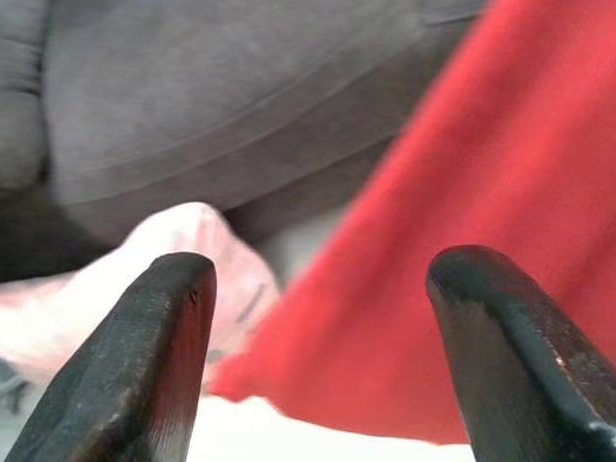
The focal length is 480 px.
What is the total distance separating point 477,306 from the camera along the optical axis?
0.259 feet

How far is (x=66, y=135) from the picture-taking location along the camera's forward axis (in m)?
0.596

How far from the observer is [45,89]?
635 mm

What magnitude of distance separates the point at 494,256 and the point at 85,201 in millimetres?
614

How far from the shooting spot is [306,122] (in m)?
0.608

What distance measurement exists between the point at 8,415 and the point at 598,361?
1159mm

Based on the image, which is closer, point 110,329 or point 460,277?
point 110,329

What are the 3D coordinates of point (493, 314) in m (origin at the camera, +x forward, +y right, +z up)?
(0.074, 0.028, -0.013)

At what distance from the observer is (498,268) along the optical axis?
8.5cm

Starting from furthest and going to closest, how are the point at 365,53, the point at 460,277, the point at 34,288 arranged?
the point at 34,288
the point at 365,53
the point at 460,277

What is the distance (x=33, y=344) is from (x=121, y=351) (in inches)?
28.15

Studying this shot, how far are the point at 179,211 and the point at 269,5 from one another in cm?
27.5

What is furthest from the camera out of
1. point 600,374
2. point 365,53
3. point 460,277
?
point 365,53

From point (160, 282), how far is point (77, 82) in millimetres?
633

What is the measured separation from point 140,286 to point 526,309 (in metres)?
0.060

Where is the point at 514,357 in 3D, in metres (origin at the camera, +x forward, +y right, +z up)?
(0.067, 0.029, -0.018)

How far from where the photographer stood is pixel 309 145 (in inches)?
25.28

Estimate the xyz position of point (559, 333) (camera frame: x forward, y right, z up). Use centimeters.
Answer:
(6.6, 3.4, -1.4)

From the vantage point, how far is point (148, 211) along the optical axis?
2.106ft

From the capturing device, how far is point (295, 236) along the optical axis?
36.51 inches

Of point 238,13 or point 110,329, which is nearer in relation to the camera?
point 110,329

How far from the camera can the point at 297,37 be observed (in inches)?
21.88
